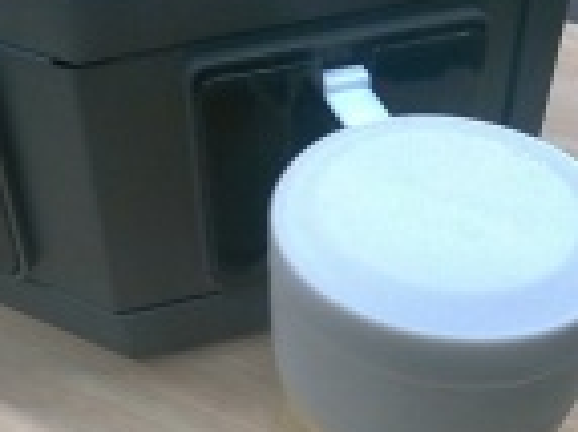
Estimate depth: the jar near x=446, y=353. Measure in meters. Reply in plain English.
Approximately 0.134 meters.
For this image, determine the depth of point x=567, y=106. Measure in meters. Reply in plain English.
I'd say 0.444 meters.
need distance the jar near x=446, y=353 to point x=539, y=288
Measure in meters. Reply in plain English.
Best guess: 0.019 meters.
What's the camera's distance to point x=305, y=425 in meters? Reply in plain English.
It's 0.167 meters away.
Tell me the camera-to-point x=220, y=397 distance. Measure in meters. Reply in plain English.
Approximately 0.299 meters.
